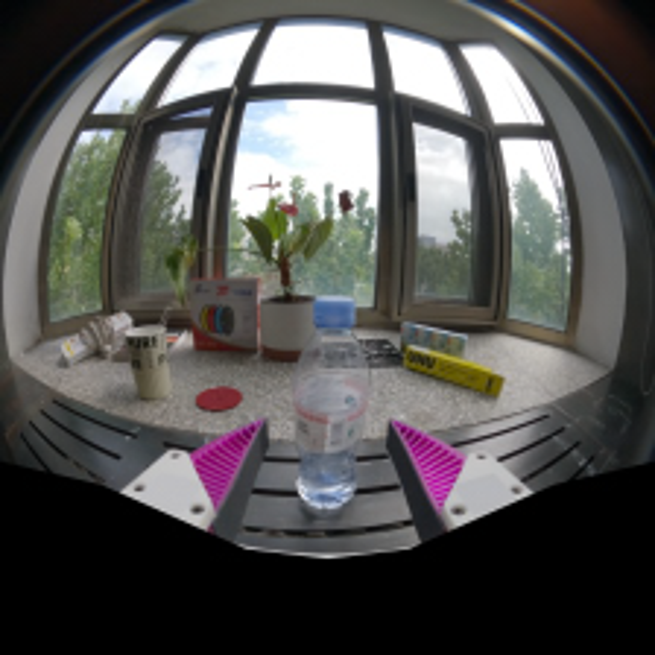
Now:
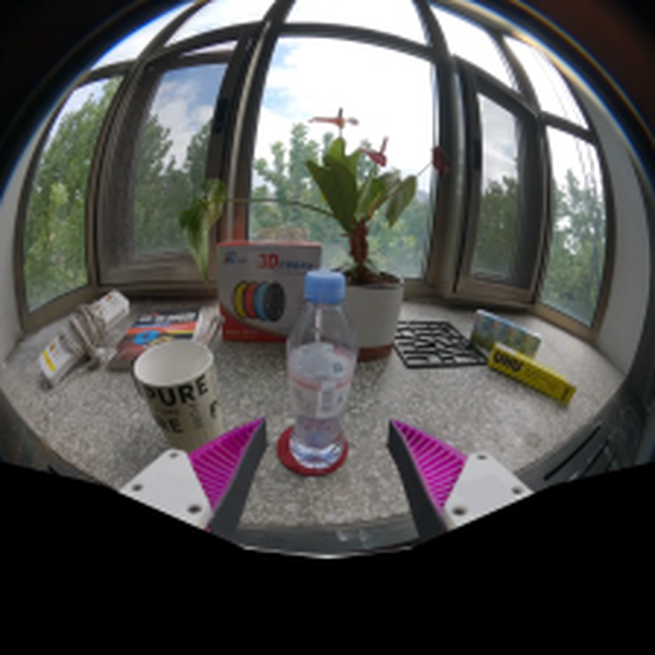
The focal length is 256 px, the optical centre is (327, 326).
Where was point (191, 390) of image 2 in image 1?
[148, 341]
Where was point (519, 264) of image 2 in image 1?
[477, 284]
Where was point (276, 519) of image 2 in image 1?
[177, 426]
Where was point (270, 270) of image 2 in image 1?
[224, 297]
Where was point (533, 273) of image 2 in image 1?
[492, 289]
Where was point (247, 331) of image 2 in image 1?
[210, 342]
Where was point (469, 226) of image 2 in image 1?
[407, 254]
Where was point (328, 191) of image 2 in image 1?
[257, 238]
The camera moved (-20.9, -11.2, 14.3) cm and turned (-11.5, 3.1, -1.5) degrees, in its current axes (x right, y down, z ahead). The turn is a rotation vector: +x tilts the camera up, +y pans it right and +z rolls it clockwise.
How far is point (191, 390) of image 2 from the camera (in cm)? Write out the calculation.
Same point in image 1: (148, 341)
Lens distortion: too large to triangulate
Depth by eye ≈ 20.4 cm
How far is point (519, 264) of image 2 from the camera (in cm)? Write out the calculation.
Same point in image 1: (477, 284)
Lens distortion: too large to triangulate
Depth by eye ≈ 90.7 cm
